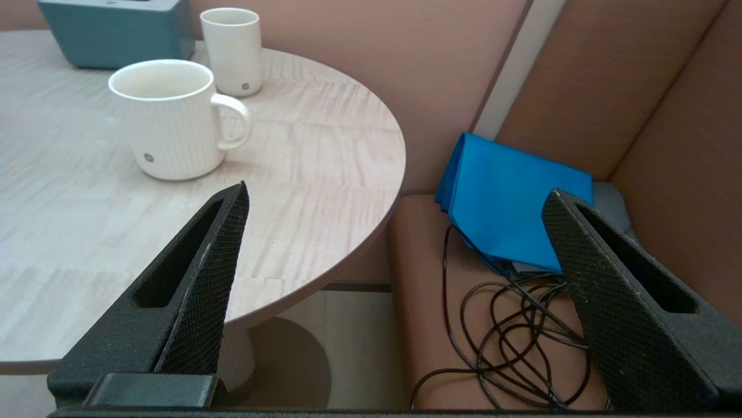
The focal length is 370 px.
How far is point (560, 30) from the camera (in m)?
0.630
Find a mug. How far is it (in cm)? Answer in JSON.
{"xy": [168, 118], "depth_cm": 33.2}
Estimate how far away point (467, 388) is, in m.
0.543
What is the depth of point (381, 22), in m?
0.674
